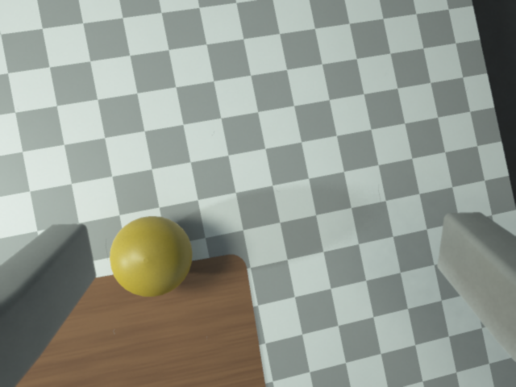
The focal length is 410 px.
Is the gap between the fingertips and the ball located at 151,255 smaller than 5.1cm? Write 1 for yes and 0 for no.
0
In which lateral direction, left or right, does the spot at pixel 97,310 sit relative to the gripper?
left
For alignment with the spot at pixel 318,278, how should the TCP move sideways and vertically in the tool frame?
3.5cm right; 9.0cm down
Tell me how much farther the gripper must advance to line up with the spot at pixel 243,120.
16.2cm
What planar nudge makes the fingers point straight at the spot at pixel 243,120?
1.1cm left; 0.2cm up
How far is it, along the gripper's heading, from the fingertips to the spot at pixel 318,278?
12.9cm
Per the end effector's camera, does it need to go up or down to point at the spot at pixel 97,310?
down
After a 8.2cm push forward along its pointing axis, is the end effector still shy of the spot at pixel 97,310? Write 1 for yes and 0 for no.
1
